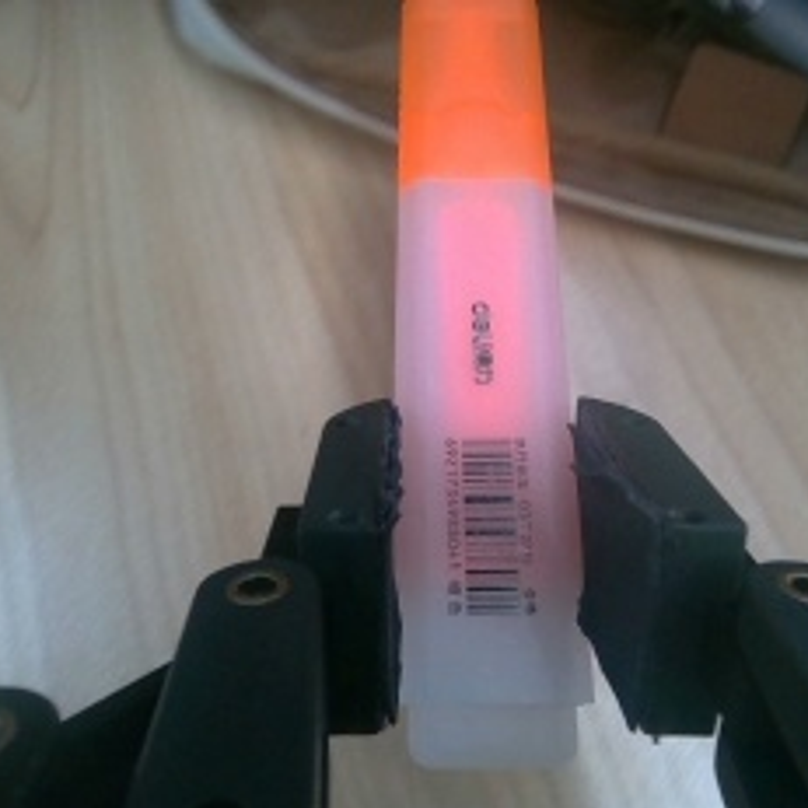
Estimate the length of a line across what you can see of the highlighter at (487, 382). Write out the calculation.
Physical size ≈ 2.0 cm
Opposite edges: (397, 387), (564, 378)
Apparent size = √((564 − 397)² + (387 − 378)²) = 167 px
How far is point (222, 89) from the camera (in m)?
0.184
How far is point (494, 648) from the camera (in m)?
0.080
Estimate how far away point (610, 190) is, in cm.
16.0
